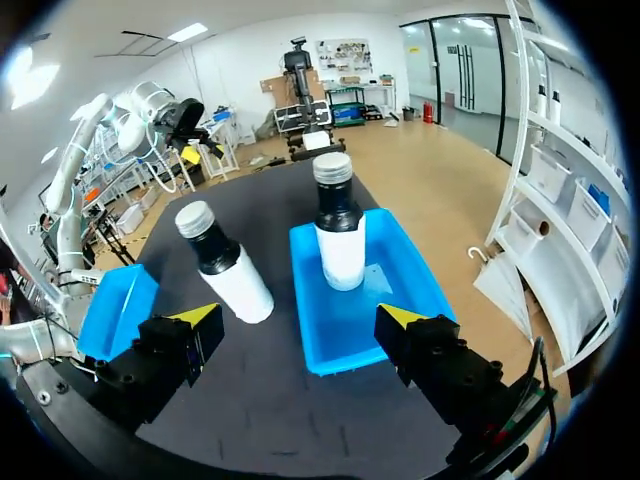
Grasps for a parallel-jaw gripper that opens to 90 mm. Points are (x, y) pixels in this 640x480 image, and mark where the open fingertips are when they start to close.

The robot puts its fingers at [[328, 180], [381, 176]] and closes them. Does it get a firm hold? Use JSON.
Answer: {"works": false, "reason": "finger_hits_object"}

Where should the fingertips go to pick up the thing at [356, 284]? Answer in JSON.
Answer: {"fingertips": [[306, 190], [363, 184]]}

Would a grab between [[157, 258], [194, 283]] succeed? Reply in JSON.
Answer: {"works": false, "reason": "misses"}

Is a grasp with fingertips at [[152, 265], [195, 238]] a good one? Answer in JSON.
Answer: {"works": false, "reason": "finger_hits_object"}

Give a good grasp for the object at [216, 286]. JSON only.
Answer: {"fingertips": [[181, 251], [227, 220]]}

